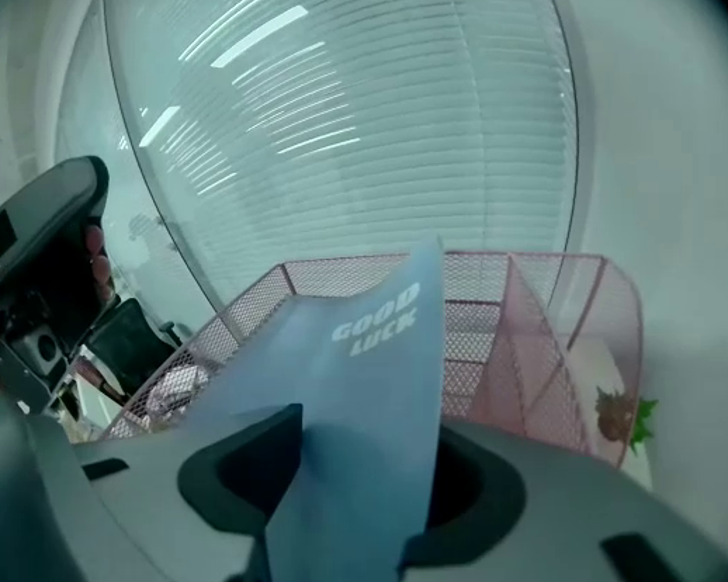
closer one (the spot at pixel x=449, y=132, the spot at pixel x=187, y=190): the spot at pixel x=449, y=132
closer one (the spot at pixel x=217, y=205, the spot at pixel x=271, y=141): the spot at pixel x=271, y=141
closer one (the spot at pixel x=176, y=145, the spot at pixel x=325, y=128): the spot at pixel x=325, y=128
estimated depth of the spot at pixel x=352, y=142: 34.0 centimetres
